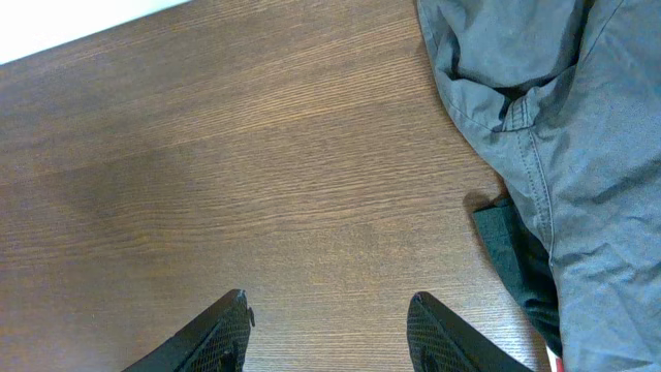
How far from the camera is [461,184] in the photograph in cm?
28.4

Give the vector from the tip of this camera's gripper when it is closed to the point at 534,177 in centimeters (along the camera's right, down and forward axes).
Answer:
(14.8, -4.0, 14.2)

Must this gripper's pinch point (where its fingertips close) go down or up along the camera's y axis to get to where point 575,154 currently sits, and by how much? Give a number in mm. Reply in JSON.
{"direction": "up", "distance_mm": 55}

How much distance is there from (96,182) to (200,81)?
0.17 metres

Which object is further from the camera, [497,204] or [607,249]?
[497,204]

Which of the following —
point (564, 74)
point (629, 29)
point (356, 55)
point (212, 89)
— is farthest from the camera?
point (212, 89)

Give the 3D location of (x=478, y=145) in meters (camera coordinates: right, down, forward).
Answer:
(0.117, -0.031, 0.259)

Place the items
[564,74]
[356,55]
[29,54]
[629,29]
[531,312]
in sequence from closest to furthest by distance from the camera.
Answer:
1. [629,29]
2. [564,74]
3. [531,312]
4. [356,55]
5. [29,54]

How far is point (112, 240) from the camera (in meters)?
0.38

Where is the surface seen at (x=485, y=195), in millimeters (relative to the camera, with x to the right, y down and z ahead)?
(132, 9, 279)

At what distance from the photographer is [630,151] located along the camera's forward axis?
0.693ft

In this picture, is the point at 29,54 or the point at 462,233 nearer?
the point at 462,233

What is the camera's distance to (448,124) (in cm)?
28.8

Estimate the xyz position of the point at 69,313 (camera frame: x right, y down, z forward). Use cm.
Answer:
(-30.1, 15.1, 38.7)

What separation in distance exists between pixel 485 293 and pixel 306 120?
0.22 meters

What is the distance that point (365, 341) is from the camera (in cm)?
30.1

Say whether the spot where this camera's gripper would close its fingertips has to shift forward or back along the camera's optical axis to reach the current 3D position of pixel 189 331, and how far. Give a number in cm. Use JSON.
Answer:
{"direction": "back", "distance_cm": 2.7}

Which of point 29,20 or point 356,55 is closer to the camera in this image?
point 356,55

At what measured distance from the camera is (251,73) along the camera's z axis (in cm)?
33.6

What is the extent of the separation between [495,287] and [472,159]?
0.11 meters

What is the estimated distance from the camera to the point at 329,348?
309 mm

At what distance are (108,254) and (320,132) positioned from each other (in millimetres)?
278

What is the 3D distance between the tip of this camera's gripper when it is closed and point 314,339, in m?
0.24

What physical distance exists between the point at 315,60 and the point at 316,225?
0.515ft

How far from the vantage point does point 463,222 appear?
11.13 inches

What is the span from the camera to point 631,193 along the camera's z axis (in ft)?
0.70

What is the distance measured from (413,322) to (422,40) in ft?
0.88
